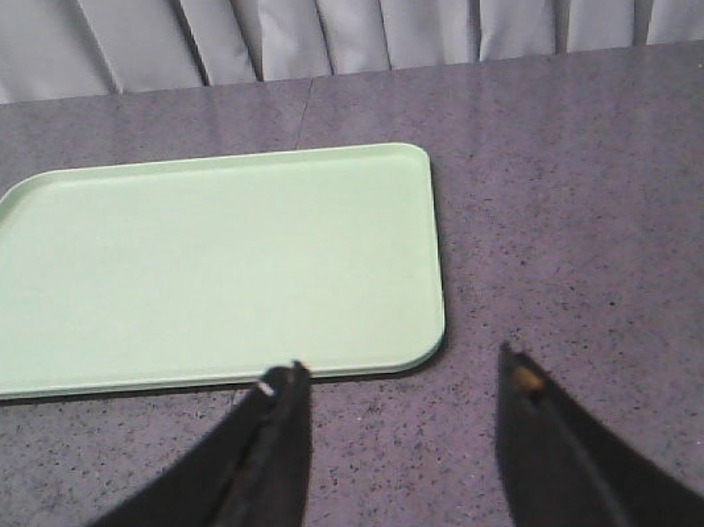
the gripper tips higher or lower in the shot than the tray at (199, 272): Lower.
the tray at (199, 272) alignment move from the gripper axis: Left by 0.143 metres, then down by 0.124 metres.
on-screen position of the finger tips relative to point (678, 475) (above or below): Above.
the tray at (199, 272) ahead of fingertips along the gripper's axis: 0.336 metres.
